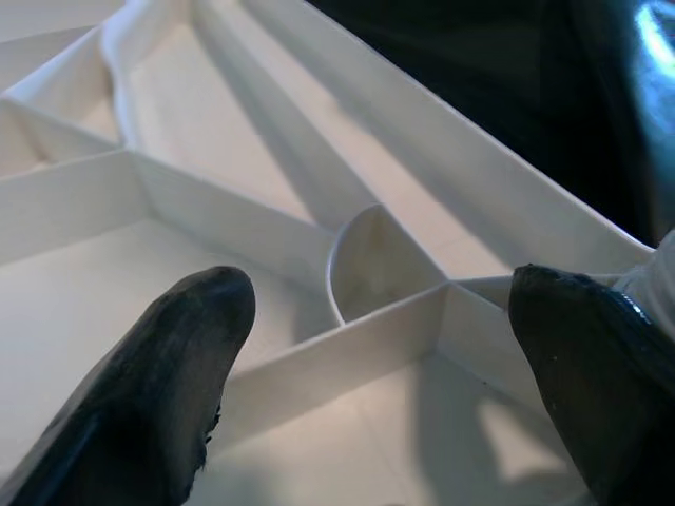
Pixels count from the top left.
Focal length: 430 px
How far away does the surface at (639, 411) sit from the point where this was shot (centimeters)? Number only.

6.1

From the camera, how far is the surface at (314, 350) (centimeters)? Number only.

10.6

Based on this photo, what's the distance between the surface at (176, 298) and the surface at (314, 350) (centimeters)? Number only.

4.0

Is the surface at (452, 203) or the surface at (176, 298) the nearer one?

surface at (176, 298)

Estimate the distance from the camera to the surface at (466, 456). Use centimeters. Number only.

10.8

Work out how far the surface at (294, 486) is from the camera's viewpoint. Use centimeters. Number only.

10.7

